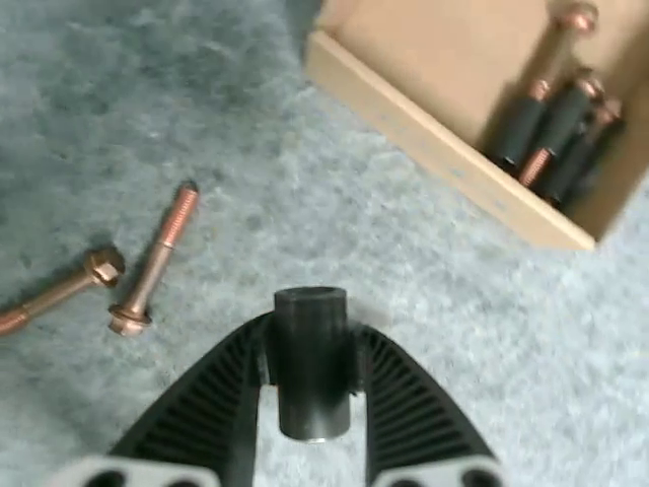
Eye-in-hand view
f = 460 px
The dark sleeve located at (309,380) is how far from the camera?
[A] 22.2cm
[B] 10.8cm
[B]
What's nearer the camera in this picture, the spot at (545,450) or the spot at (196,273)?
[A] the spot at (196,273)
[B] the spot at (545,450)
[A]
Need depth of the spot at (185,366) from the camera.
[A] 11.5cm
[B] 2.9cm
[C] 22.8cm
[D] 5.8cm
[C]
Give me the depth of the spot at (73,165).
[A] 86.2cm
[B] 43.1cm
[C] 21.5cm
[D] 172.3cm
[C]
I'd like the distance from the camera to the spot at (138,149).
[A] 21.9cm
[B] 46.8cm
[A]
